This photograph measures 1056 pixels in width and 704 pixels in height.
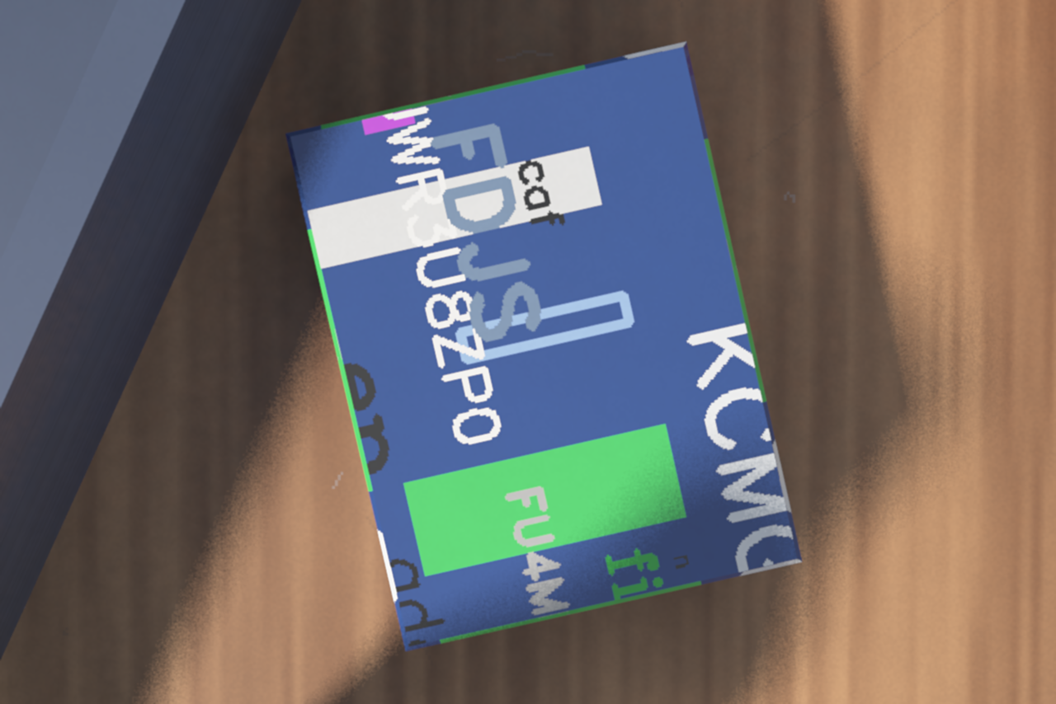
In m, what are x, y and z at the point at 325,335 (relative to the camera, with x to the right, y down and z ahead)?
(-0.037, -0.003, 0.307)

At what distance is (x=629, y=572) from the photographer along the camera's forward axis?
0.924 feet

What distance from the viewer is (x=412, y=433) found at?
281 millimetres

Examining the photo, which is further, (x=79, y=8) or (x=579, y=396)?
(x=79, y=8)

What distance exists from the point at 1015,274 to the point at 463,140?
0.105 m

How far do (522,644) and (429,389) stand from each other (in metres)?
0.058

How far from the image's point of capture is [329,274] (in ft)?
0.918

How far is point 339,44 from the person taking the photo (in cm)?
30.5

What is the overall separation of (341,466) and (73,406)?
0.054m

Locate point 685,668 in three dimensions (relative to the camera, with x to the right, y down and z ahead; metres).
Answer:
(0.029, 0.058, 0.310)

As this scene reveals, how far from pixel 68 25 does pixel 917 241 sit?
15.8 cm

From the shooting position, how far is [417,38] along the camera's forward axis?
12.02 inches

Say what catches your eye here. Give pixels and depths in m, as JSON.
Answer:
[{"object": "box", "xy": [544, 346], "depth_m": 0.280}]

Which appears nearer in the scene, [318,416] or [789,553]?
[789,553]

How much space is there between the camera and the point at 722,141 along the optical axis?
30.6 cm

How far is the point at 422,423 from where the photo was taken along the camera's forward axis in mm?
281

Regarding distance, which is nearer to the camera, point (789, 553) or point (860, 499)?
point (789, 553)

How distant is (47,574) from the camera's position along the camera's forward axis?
30.9 centimetres
